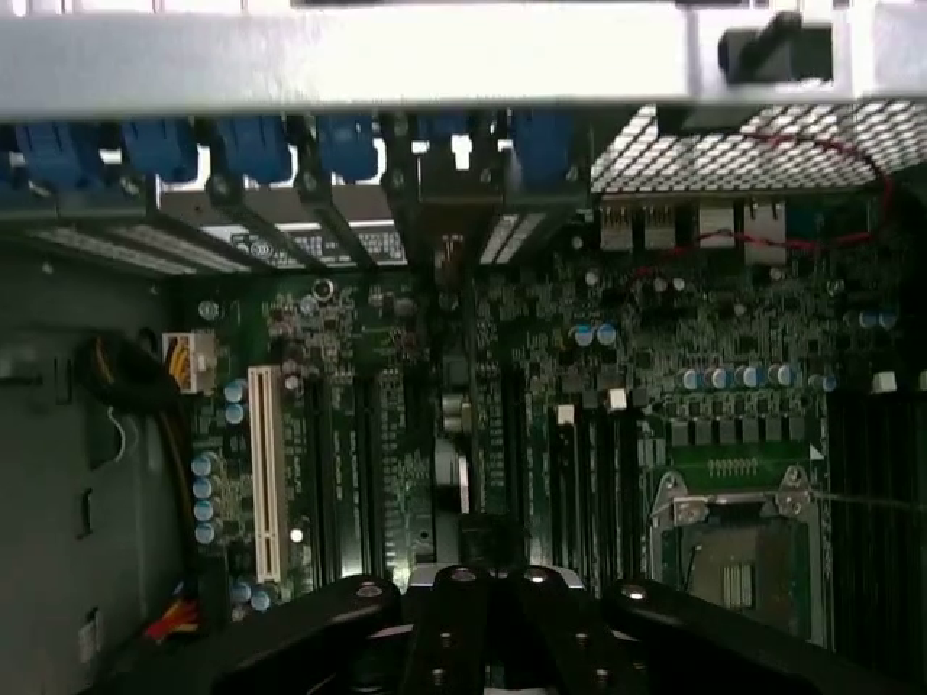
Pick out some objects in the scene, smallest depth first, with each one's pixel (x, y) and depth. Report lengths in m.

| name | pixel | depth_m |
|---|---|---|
| black plastic latch | [787, 49] | 0.095 |
| blue plastic clip | [58, 155] | 0.117 |
| blue plastic clip | [255, 148] | 0.118 |
| blue plastic clip | [167, 149] | 0.119 |
| blue plastic clip | [345, 144] | 0.120 |
| blue plastic clip | [540, 138] | 0.120 |
| blue plastic clip | [449, 123] | 0.125 |
| beige expansion slot | [264, 397] | 0.228 |
| blue capacitor | [204, 533] | 0.229 |
| blue capacitor | [203, 510] | 0.230 |
| blue capacitor | [202, 488] | 0.230 |
| blue capacitor | [235, 413] | 0.231 |
| blue capacitor | [235, 391] | 0.232 |
| blue capacitor | [584, 336] | 0.234 |
| blue capacitor | [606, 335] | 0.234 |
| black memory slot | [320, 487] | 0.238 |
| black memory slot | [367, 391] | 0.240 |
| black memory slot | [513, 384] | 0.242 |
| black memory slot | [609, 550] | 0.243 |

